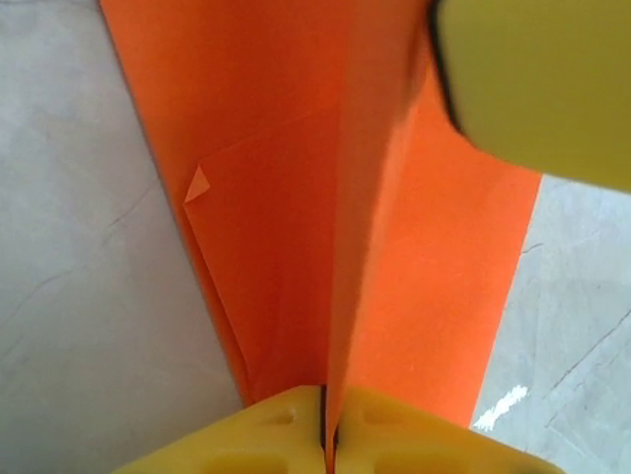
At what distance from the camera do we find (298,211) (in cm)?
9.4

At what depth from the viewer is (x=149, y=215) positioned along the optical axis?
8.0cm

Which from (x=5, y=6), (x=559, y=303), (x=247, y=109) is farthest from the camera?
(x=559, y=303)

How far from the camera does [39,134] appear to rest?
0.07 metres

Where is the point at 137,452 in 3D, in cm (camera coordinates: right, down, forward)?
(-2.4, 2.9, 8.0)

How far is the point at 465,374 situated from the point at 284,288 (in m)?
0.05

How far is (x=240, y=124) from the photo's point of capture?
0.284ft

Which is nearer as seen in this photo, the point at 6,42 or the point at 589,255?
the point at 6,42

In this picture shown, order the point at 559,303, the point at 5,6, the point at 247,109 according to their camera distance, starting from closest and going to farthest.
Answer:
the point at 5,6 < the point at 247,109 < the point at 559,303

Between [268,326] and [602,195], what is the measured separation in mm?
120

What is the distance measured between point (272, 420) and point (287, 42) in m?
0.06

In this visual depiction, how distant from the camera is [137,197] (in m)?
0.08

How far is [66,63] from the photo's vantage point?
7.2 centimetres

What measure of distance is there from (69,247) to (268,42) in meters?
0.04

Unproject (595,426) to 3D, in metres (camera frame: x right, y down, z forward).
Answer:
(0.080, 0.054, 0.163)

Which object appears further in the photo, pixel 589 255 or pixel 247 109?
pixel 589 255

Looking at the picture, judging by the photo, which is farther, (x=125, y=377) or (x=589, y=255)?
(x=589, y=255)

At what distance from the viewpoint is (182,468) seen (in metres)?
0.07

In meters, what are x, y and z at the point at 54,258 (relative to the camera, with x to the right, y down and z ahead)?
(-0.033, 0.003, 0.072)

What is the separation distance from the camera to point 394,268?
11.1 cm

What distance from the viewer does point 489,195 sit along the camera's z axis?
0.13 metres
